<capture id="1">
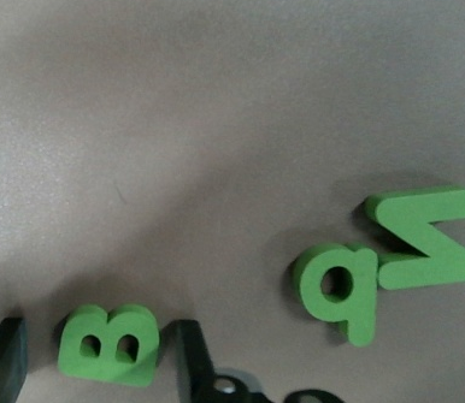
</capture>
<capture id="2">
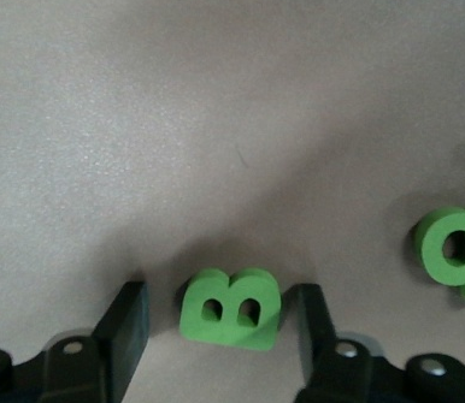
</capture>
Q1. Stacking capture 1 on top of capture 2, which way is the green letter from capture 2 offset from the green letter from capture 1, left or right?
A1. right

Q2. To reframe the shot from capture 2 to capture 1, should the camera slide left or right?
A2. right

